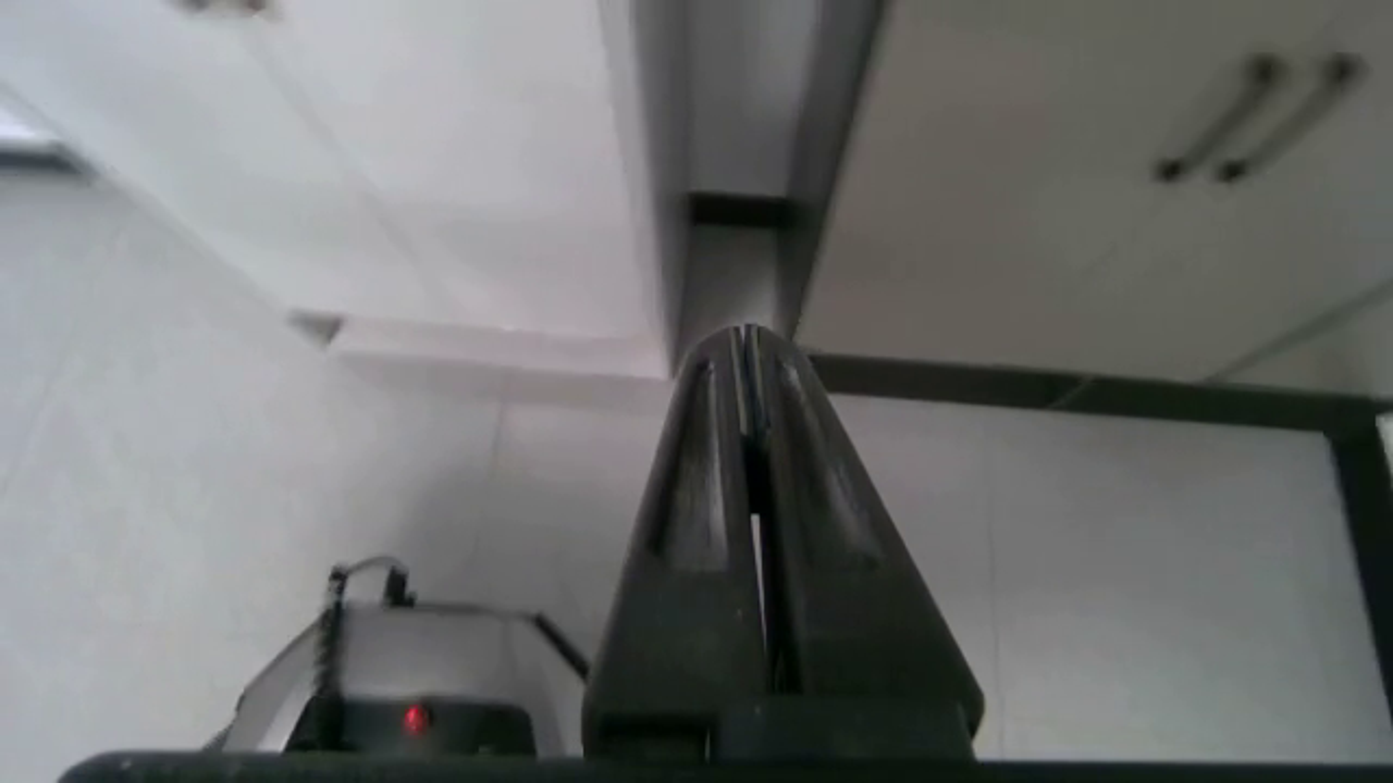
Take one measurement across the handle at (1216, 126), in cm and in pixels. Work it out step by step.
Real span ≈ 13.1 cm
Endpoints: (1168, 181), (1277, 59)
Apparent span = √((1277 − 1168)² + (181 − 59)²) = 164 px
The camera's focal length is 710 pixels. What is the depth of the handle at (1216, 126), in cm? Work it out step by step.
Depth = focal length × real span ÷ apparent span = 710 × 13.1 ÷ 164 = 56.7 cm
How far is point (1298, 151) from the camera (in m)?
0.61
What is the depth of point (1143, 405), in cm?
113.7
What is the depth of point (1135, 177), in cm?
65.0
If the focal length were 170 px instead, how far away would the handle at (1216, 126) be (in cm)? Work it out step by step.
Depth = focal length × real span ÷ apparent span = 170 × 13.1 ÷ 164 = 13.6 cm
